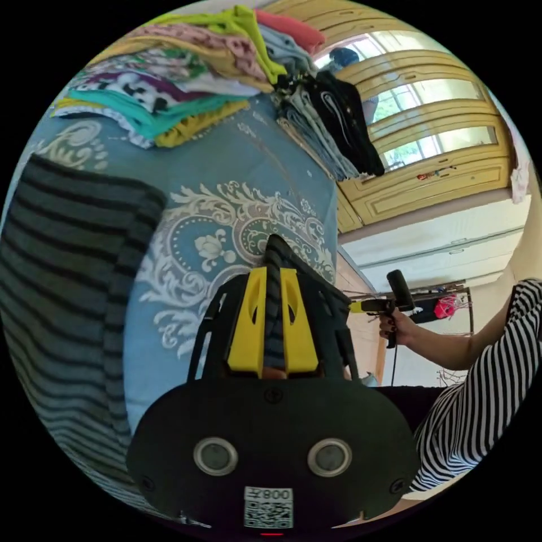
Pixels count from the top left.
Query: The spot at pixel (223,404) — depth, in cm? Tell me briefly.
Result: Depth: 4 centimeters.
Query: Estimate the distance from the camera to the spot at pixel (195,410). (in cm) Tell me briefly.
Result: Somewhere near 4 centimeters.
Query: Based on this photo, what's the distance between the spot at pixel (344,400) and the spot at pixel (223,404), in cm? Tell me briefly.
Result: Looks like 4 centimeters.
